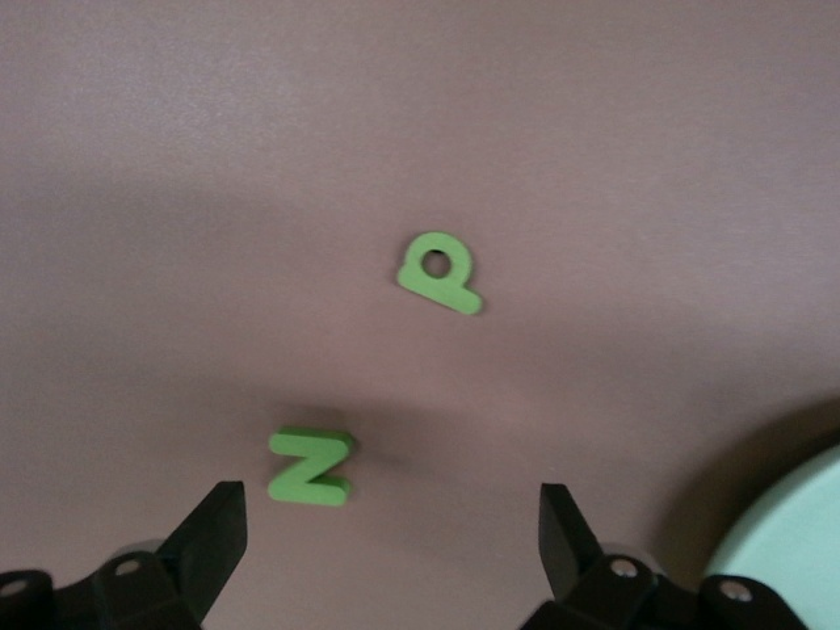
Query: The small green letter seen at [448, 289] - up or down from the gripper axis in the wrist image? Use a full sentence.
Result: Per the wrist feed, pointing the jaws at the small green letter seen at [448, 289] needs a move up.
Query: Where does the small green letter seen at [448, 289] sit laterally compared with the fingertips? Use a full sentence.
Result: The left/right displacement of the small green letter seen at [448, 289] relative to the tool tip is 1.9 centimeters right.
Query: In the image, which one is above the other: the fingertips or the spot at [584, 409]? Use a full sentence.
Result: The spot at [584, 409] appears above the fingertips in the image.
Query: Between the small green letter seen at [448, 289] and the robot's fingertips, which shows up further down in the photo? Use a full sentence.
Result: The robot's fingertips are further down in the photo.
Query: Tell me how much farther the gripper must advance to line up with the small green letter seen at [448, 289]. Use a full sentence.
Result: Projected onto the approach axis, the distance from the fingertips to the small green letter seen at [448, 289] comes to 3.0 centimeters.
